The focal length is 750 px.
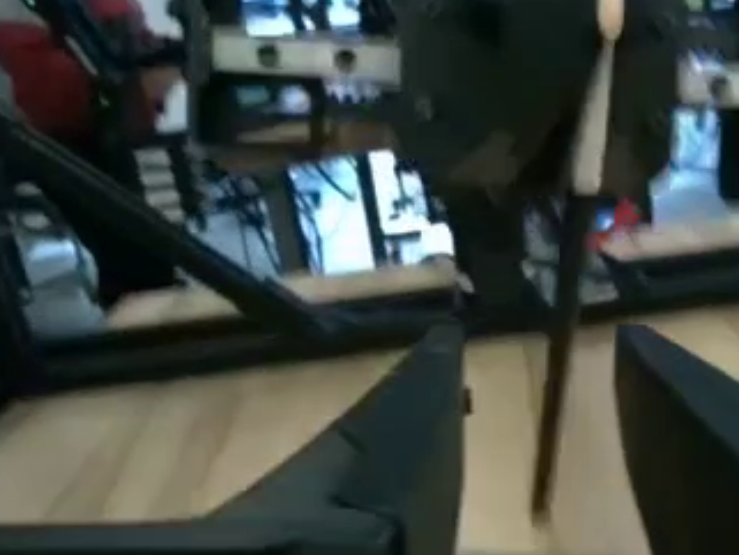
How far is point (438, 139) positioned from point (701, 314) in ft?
1.294

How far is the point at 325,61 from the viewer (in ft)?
0.633

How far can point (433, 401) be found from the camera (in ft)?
0.263

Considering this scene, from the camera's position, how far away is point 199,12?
0.198m

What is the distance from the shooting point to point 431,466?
72 millimetres

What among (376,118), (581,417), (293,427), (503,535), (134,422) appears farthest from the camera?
(134,422)

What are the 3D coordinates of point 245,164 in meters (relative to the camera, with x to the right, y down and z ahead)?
(-0.033, -0.031, 0.208)

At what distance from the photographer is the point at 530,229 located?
513 millimetres

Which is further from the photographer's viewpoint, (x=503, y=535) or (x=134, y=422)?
(x=134, y=422)

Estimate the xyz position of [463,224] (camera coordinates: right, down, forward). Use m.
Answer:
(0.064, -0.036, 0.500)

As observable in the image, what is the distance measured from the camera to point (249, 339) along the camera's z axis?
57.2 cm

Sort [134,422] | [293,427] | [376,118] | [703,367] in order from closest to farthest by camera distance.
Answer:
[703,367], [376,118], [293,427], [134,422]

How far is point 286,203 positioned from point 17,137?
43.63 inches

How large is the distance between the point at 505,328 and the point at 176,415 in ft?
0.748

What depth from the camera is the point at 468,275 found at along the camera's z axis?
523 mm

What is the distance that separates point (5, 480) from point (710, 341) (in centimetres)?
44.5

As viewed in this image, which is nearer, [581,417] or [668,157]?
[668,157]

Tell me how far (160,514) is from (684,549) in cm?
38.6

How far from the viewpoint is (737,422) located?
7.1cm

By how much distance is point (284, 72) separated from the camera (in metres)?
0.195

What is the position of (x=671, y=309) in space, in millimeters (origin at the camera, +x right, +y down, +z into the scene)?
(213, 23, 507)

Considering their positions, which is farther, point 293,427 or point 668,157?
point 293,427

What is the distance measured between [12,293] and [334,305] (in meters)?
0.228
